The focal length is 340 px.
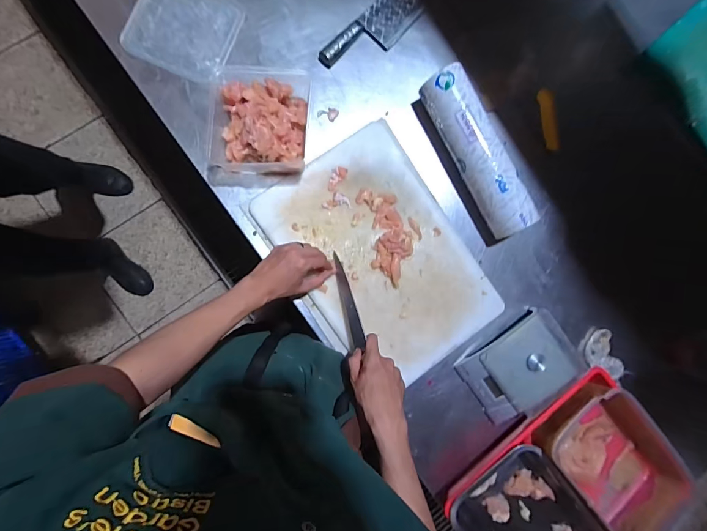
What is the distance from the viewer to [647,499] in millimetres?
649

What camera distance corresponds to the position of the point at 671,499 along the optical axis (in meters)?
0.637

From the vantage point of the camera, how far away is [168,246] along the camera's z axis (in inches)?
55.47

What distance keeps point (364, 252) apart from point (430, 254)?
0.128m

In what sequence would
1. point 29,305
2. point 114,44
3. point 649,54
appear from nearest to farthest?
point 114,44 < point 649,54 < point 29,305

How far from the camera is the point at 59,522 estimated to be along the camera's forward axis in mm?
193

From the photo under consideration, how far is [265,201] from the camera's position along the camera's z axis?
2.079 ft

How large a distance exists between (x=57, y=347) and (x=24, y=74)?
1085 millimetres

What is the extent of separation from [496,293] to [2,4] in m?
2.123

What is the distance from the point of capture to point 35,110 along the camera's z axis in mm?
1376

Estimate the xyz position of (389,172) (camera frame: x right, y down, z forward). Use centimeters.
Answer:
(6.9, -17.8, 66.0)

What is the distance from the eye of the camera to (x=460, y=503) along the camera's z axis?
0.615 meters

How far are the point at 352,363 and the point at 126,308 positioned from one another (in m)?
1.233

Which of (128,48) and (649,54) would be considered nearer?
(128,48)

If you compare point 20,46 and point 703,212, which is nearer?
point 703,212

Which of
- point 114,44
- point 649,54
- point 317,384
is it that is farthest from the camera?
point 649,54

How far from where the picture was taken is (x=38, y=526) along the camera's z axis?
0.606 feet

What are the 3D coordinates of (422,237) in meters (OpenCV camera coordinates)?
(0.133, -0.053, 0.658)

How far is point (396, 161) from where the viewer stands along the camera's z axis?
662 mm

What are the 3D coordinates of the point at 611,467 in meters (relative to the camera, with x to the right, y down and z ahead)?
(0.496, 0.389, 0.663)

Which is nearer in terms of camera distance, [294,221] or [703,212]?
[294,221]

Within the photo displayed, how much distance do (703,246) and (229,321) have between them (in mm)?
1001

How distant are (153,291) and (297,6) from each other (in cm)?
119.1
